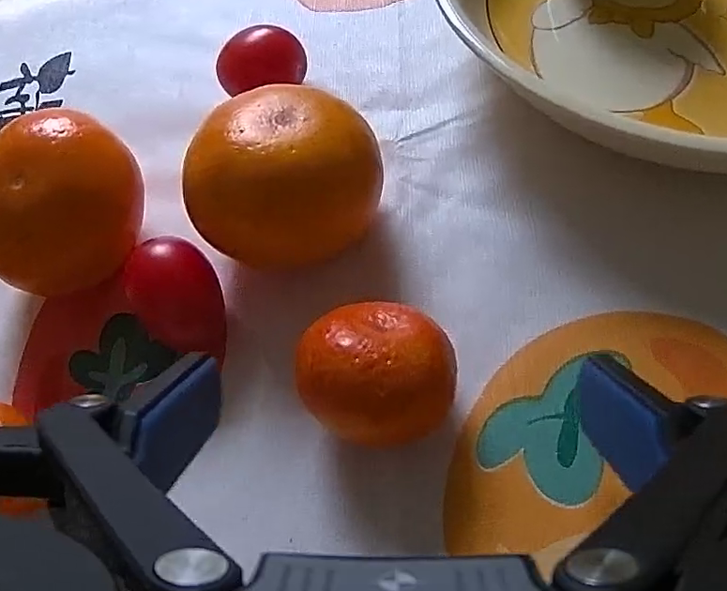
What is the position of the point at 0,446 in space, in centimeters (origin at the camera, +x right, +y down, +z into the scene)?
(-4.9, 2.2, 8.5)

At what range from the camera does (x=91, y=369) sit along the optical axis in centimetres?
21.4

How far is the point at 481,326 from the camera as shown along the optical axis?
0.642 ft

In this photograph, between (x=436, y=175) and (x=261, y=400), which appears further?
(x=436, y=175)

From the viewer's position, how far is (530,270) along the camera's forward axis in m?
0.201

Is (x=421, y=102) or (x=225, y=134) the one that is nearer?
(x=225, y=134)

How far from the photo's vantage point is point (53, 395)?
8.31 inches

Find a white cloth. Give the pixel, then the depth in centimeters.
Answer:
(666, 242), 19.6 centimeters

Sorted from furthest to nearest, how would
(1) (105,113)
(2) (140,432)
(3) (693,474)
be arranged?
(1) (105,113)
(2) (140,432)
(3) (693,474)

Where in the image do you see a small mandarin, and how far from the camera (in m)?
(374, 367), 0.165 m

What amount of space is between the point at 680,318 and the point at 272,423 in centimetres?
11.8

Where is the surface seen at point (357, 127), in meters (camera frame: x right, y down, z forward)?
(-0.002, -0.048, 0.197)

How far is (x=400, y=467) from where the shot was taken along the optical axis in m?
0.180

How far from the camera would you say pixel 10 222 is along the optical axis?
196 mm

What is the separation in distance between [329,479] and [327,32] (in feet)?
0.587

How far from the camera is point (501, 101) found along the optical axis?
23.3 centimetres

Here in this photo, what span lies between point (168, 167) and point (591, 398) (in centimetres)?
18.2

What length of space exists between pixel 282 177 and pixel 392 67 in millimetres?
92

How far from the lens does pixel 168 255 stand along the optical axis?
199 mm
